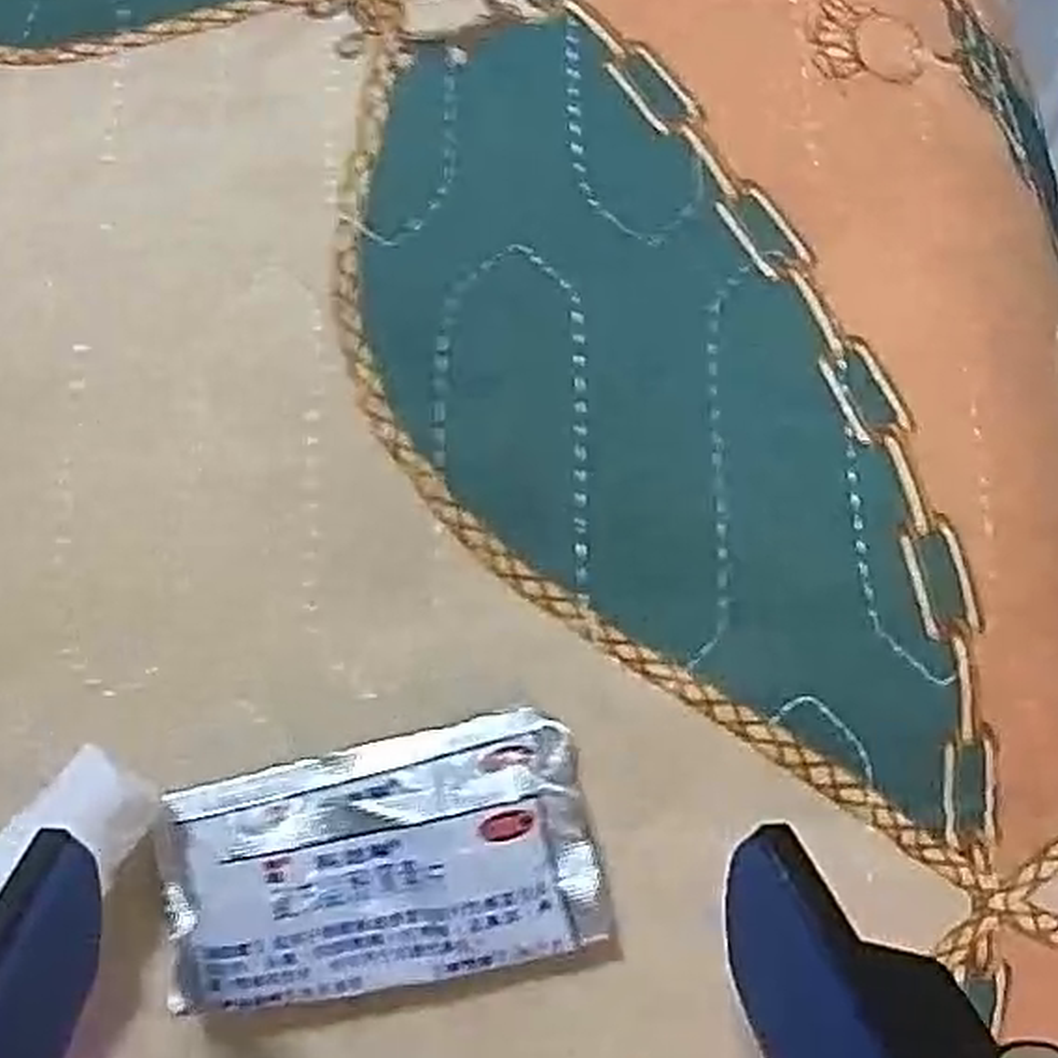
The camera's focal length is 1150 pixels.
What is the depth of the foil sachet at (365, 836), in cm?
14.7
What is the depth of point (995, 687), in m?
0.138
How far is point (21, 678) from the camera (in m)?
0.159
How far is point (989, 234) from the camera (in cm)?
15.5
